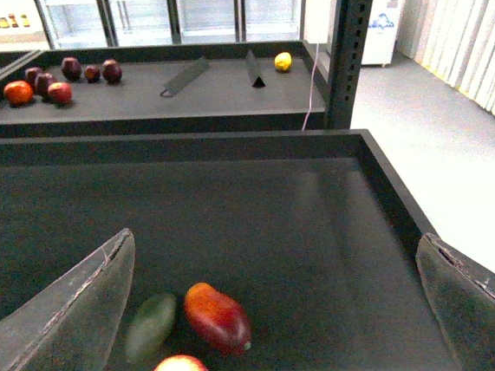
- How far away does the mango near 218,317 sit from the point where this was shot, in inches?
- approx. 18.1 in
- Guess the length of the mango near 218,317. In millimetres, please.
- approx. 116 mm
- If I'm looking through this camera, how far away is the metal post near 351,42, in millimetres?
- approx. 744 mm
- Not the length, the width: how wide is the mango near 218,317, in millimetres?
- approx. 63 mm
